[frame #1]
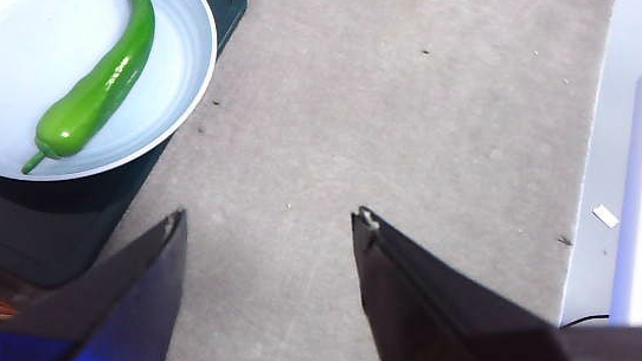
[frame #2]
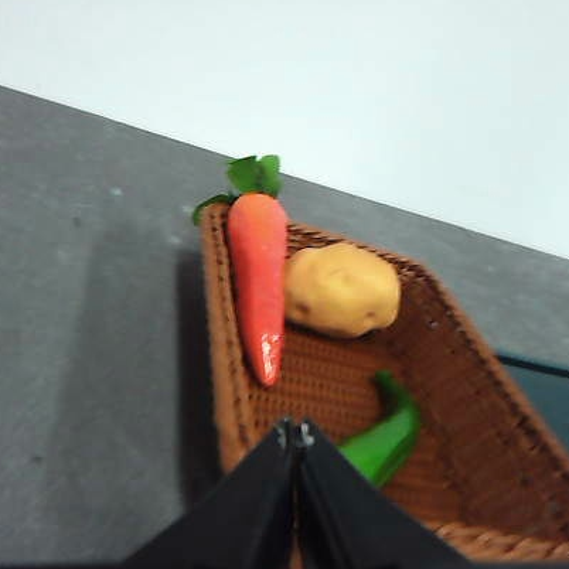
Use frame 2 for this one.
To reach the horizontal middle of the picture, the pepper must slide left.
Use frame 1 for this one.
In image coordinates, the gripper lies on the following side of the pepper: right.
